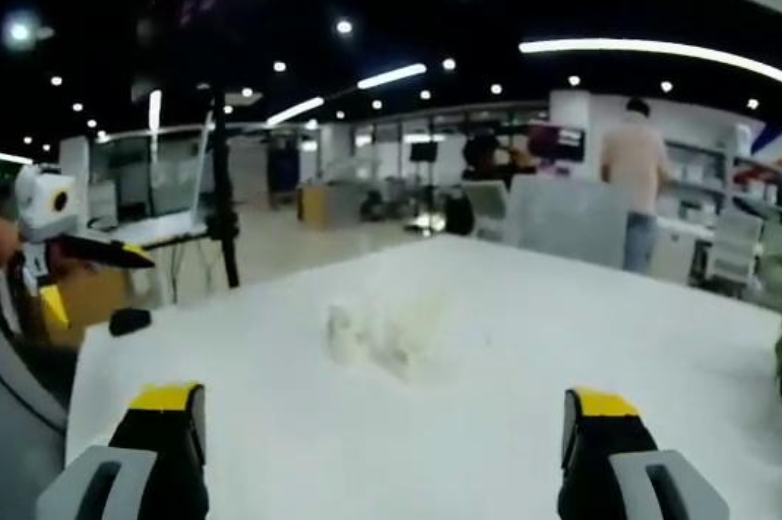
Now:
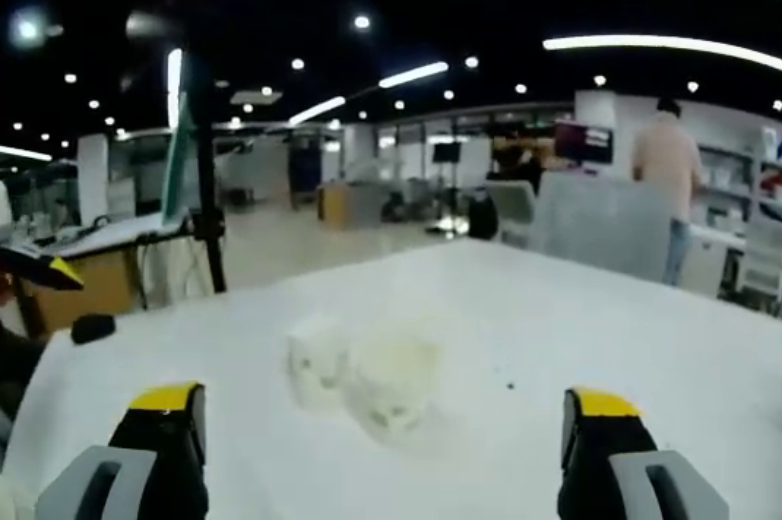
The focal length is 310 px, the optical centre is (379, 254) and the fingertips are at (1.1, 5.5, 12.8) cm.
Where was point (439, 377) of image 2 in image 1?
[429, 362]
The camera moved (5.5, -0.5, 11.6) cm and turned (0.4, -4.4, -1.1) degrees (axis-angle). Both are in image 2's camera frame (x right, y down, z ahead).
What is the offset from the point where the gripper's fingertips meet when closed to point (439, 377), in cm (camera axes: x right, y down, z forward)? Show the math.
In image 1: (429, 362)
Lens distortion: too large to triangulate
Estimated depth ≈ 33.1 cm
Right of the camera ≈ 6.8 cm
Down from the camera ≈ 14.1 cm
Offset = (right, down, depth) − fingertips = (6.8, 14.1, 33.1) − (1.1, 5.5, 12.8) = (5.7, 8.6, 20.3) cm
Between the fingers? no
